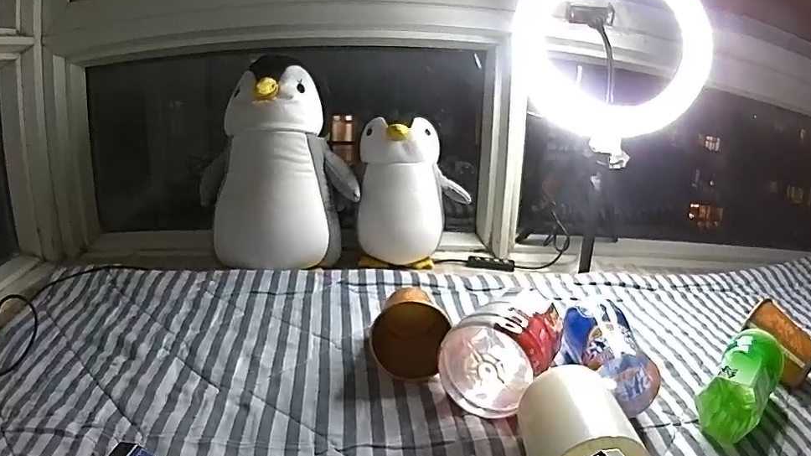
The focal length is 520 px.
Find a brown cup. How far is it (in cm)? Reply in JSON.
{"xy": [407, 334], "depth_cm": 43.9}
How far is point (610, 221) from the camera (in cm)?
81.6
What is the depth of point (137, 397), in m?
0.41
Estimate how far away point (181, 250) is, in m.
0.77
